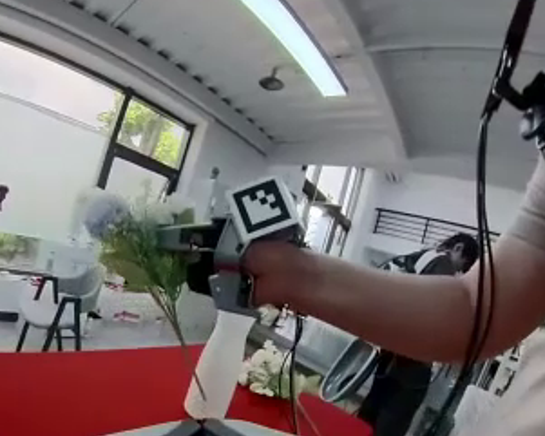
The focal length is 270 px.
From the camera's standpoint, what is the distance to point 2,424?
0.198m

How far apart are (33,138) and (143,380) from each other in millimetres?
2758

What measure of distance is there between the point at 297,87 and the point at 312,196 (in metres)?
2.391

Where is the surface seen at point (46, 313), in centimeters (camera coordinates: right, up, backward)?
(-140.1, -54.6, -126.1)

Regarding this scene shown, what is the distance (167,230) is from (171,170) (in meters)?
3.302

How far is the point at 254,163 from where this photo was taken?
4115mm

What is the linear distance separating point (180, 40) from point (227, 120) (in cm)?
122.3

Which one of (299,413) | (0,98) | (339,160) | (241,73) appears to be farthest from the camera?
(339,160)

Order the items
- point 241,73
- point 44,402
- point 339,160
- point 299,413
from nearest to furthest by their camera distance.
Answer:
1. point 44,402
2. point 299,413
3. point 241,73
4. point 339,160

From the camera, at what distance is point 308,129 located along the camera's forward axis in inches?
144.59

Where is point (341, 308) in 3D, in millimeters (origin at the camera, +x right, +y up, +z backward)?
(80, -98, -299)

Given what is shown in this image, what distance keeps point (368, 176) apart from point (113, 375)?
5.760 metres

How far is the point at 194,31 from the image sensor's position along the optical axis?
7.389ft

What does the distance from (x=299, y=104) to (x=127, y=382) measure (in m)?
3.210

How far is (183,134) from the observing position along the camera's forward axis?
3473mm

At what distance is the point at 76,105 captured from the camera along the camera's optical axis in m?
2.360

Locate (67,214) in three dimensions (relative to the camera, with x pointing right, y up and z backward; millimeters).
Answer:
(-2080, 136, -2369)

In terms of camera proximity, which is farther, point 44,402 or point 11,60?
point 11,60

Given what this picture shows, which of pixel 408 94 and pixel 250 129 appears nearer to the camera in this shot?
pixel 408 94

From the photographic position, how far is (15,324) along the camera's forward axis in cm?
163.2

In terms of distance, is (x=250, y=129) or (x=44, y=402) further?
(x=250, y=129)

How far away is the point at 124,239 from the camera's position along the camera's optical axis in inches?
11.97

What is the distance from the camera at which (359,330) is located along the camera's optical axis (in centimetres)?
30.2
